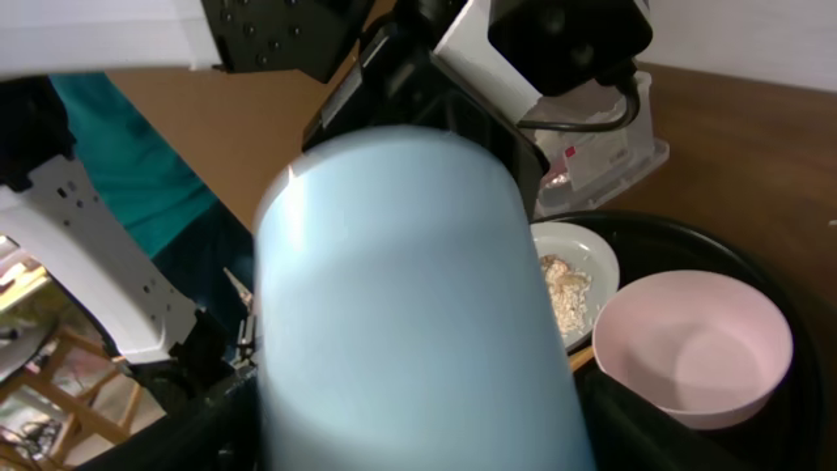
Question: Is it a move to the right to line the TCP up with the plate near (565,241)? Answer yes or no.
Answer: yes

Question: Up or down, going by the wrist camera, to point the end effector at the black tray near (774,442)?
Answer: down

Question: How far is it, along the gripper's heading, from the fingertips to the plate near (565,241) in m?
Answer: 0.365

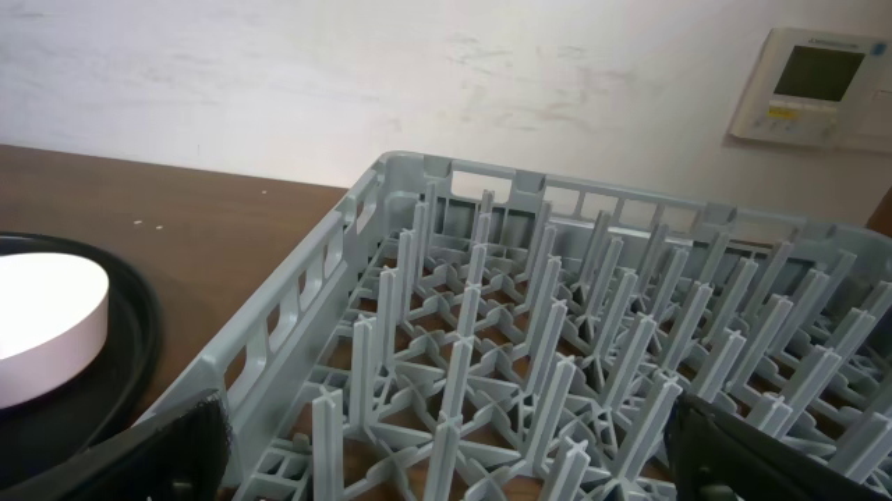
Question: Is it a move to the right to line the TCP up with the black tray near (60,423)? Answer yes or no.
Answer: no

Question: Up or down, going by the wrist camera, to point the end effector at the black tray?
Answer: down

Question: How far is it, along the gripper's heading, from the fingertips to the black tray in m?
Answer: 0.126

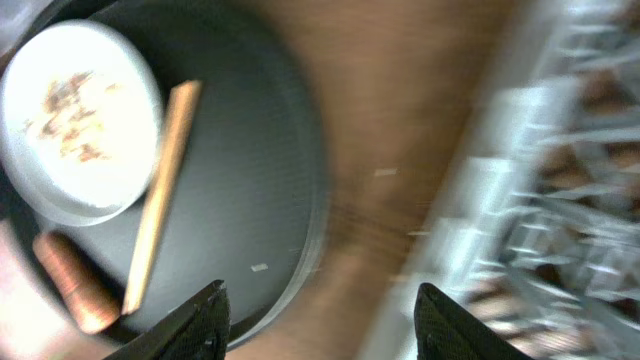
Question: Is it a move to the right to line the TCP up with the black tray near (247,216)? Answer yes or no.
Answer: no

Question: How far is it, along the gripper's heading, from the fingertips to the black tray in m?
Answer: 0.186

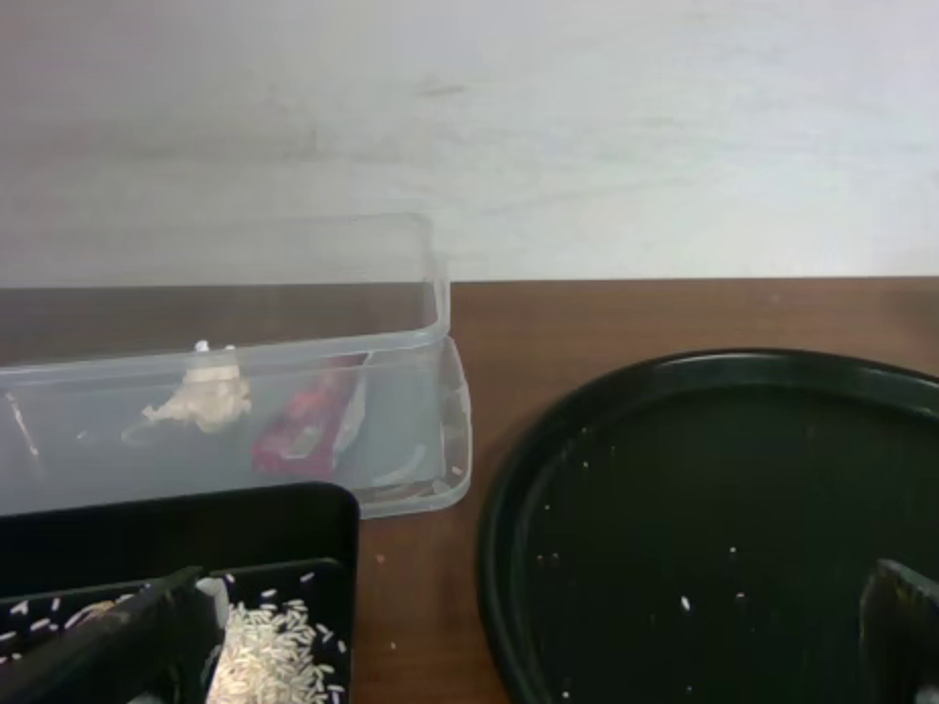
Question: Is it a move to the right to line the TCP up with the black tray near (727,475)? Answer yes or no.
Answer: yes

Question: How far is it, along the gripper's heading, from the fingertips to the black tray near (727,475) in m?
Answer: 0.239

